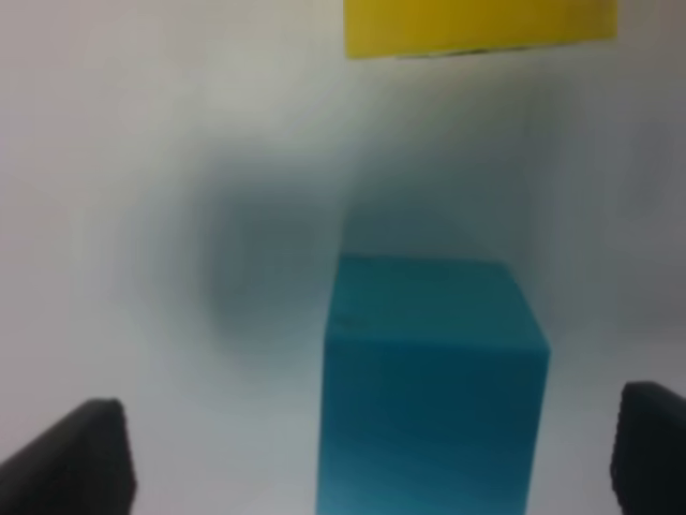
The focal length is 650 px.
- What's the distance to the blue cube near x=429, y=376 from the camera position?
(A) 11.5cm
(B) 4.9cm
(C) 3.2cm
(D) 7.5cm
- (A) 11.5cm
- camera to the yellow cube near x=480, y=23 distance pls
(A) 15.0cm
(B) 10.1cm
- (B) 10.1cm
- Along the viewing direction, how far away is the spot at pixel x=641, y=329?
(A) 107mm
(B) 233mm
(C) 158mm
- (C) 158mm
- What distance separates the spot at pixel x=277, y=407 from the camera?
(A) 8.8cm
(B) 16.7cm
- (B) 16.7cm
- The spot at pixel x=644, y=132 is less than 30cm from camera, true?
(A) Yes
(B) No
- (A) Yes
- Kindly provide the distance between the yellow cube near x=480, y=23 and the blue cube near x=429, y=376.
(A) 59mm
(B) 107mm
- (A) 59mm
